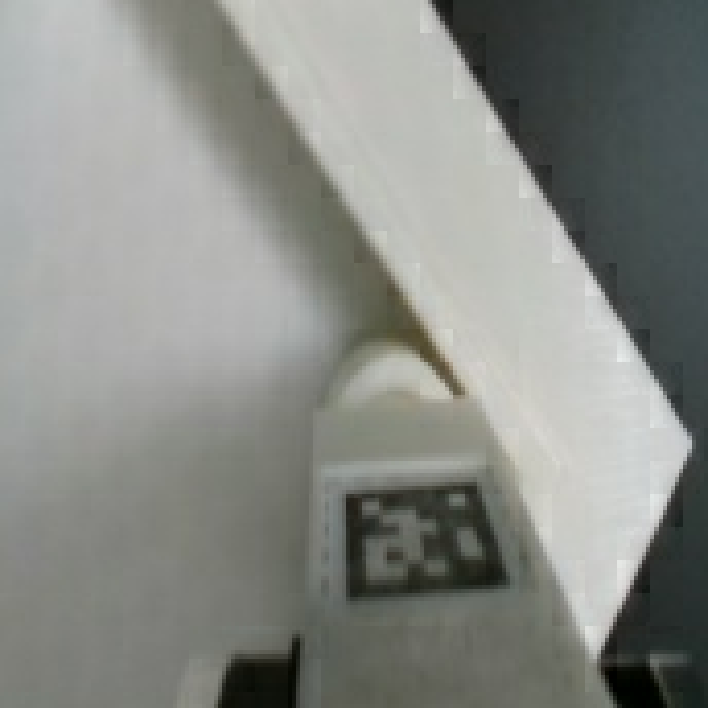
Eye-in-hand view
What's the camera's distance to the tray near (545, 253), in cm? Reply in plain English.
I'd estimate 12.6 cm.
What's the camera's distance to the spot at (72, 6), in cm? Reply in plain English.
I'd estimate 14.2 cm.
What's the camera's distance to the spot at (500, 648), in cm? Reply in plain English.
I'd estimate 7.1 cm.
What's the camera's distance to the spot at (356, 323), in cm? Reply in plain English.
I'd estimate 14.8 cm.
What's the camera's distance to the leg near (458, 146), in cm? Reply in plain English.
I'd estimate 12.3 cm.
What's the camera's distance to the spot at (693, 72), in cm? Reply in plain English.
I'd estimate 15.5 cm.
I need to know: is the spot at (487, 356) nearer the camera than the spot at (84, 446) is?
yes
